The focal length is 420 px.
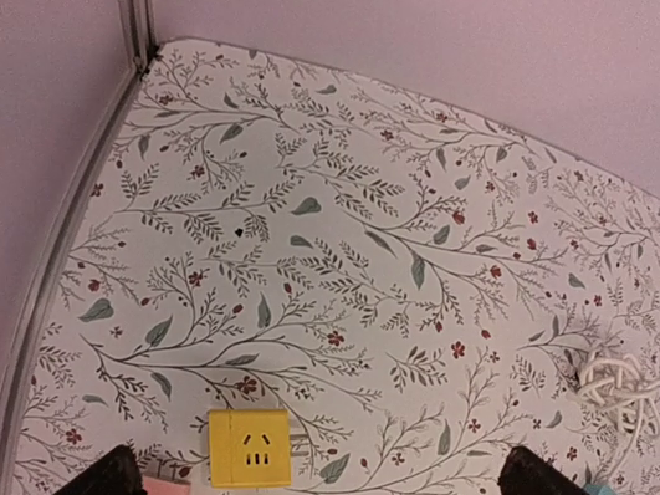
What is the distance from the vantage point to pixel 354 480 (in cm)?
33.6

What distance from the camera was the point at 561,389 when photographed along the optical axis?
1.367 ft

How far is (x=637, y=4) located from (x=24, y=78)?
1.972 ft

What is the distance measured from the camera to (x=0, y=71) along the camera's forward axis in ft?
0.772

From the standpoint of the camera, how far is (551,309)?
1.489ft

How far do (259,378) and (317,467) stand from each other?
9.4 centimetres

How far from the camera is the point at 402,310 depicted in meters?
0.408

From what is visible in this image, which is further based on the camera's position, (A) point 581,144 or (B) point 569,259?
(A) point 581,144

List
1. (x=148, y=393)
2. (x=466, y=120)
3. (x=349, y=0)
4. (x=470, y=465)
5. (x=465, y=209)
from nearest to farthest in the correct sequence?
(x=148, y=393) → (x=470, y=465) → (x=349, y=0) → (x=465, y=209) → (x=466, y=120)

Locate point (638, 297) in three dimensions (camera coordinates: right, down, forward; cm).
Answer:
(44.8, 6.9, 50.2)

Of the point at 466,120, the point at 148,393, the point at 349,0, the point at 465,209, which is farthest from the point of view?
the point at 466,120

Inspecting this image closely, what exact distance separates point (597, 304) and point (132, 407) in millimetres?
545

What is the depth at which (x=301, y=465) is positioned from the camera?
0.331 metres

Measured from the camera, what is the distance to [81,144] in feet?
1.321

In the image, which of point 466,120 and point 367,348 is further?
point 466,120

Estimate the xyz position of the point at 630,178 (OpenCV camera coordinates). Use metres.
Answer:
(0.505, -0.119, 0.585)

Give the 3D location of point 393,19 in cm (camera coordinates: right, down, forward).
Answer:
(7.3, -25.9, 43.2)

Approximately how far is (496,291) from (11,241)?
0.491 metres

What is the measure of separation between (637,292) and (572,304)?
0.153m

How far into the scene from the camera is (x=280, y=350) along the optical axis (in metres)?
0.366

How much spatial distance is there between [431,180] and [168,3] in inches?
15.18

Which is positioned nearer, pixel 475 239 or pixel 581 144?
pixel 475 239

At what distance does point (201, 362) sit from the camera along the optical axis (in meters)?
0.346
